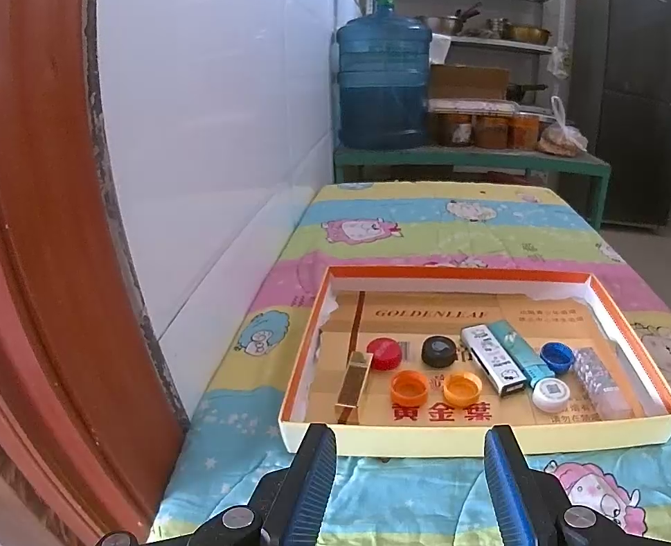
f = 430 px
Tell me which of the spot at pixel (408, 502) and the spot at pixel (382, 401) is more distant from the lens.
spot at pixel (382, 401)

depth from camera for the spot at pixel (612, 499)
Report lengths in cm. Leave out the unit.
21.0

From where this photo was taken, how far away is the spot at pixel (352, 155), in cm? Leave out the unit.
116.3

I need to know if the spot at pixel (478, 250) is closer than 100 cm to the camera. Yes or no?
Yes

